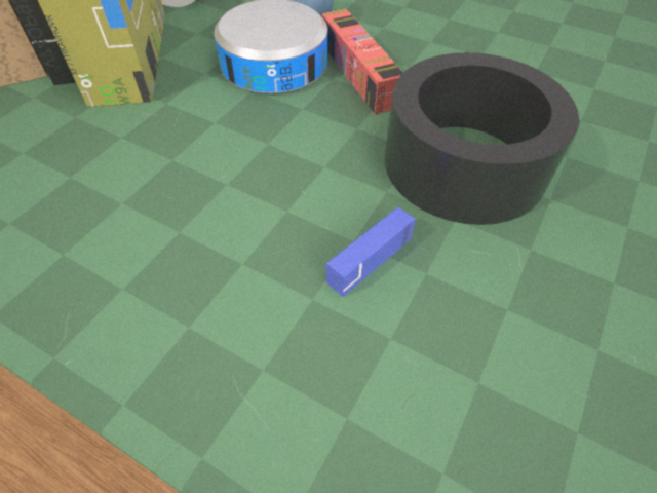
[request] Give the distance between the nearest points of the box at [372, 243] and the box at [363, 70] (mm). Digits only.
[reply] 107
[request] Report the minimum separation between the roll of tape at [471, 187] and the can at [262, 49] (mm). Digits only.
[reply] 80
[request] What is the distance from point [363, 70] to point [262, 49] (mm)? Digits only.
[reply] 73
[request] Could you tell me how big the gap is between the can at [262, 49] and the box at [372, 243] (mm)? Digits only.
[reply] 146
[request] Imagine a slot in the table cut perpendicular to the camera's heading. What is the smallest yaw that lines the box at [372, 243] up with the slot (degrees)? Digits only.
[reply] 44
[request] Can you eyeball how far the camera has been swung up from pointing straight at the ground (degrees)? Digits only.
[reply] 38
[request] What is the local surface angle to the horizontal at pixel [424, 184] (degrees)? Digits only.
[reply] 90
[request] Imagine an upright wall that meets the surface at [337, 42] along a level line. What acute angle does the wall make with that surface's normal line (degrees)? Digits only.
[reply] 89
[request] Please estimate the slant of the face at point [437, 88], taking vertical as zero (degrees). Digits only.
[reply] 0
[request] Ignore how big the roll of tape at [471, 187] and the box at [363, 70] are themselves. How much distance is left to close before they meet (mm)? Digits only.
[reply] 17
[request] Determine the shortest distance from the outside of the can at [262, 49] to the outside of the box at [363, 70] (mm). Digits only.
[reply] 5
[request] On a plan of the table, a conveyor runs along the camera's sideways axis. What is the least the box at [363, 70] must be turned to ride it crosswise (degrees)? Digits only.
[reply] 23
